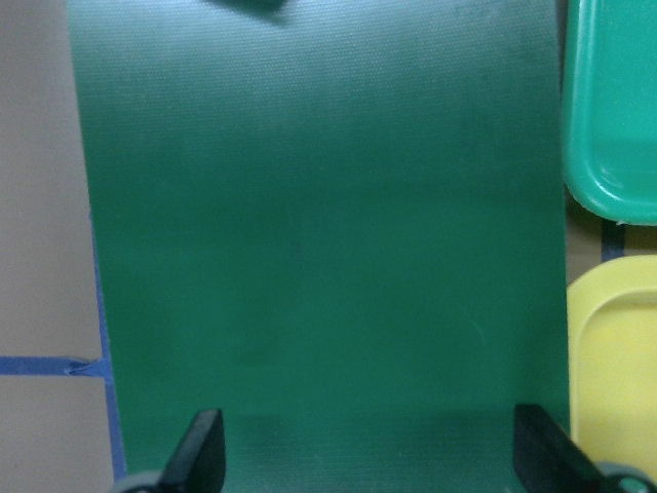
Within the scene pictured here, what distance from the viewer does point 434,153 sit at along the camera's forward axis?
0.474ft

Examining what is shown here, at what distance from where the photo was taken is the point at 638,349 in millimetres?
213

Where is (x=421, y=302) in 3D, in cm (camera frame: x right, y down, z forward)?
(2.7, 1.9, 15.0)

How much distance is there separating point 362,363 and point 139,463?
86mm

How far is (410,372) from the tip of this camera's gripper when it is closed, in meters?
0.024

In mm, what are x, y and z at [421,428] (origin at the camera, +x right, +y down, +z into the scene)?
(28, 60, 154)

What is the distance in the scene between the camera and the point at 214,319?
0.510 feet

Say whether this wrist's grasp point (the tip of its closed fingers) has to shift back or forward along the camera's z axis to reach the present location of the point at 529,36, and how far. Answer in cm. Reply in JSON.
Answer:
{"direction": "back", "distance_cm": 2.0}

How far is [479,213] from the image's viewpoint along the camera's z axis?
0.477ft

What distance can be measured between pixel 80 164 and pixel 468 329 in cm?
19.4

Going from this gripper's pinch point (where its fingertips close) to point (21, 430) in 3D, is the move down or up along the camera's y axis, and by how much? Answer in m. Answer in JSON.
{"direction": "down", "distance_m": 0.038}

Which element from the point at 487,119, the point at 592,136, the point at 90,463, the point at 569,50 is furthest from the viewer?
the point at 90,463

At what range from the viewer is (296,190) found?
0.149 m

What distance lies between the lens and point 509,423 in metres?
0.152

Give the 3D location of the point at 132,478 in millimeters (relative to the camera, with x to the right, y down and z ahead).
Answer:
(-69, 81, 162)

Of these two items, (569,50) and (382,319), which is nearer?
(382,319)

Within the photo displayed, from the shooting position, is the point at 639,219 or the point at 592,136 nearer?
the point at 639,219

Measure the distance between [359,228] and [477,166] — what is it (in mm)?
40

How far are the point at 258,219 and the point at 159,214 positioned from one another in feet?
0.105

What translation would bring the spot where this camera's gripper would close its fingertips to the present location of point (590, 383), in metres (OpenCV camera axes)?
(0.107, 0.004, 0.057)

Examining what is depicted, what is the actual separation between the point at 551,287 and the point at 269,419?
3.94 inches

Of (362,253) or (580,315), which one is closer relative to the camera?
(362,253)

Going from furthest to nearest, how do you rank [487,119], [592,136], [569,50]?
[592,136], [569,50], [487,119]

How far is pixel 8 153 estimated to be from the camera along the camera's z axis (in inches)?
9.08

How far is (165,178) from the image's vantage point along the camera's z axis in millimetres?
151

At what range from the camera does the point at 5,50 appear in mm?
225

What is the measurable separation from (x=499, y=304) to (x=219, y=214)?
93 millimetres
